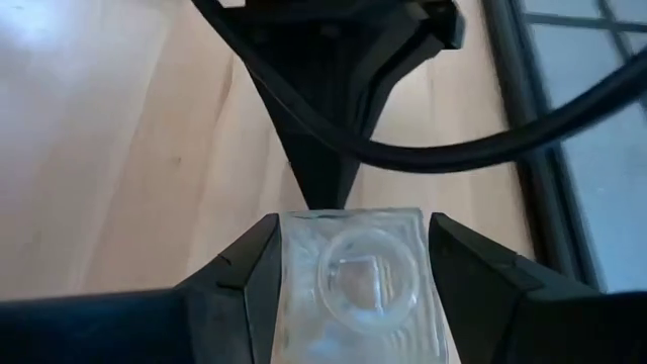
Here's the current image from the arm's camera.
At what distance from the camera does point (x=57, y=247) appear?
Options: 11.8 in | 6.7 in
6.7 in
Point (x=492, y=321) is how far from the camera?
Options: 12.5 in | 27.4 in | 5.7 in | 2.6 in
2.6 in
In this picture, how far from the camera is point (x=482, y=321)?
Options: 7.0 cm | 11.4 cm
7.0 cm
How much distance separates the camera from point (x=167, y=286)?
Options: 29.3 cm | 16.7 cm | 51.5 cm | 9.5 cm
16.7 cm
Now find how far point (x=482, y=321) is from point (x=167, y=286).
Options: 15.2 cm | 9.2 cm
15.2 cm
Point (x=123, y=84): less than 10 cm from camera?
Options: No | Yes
No
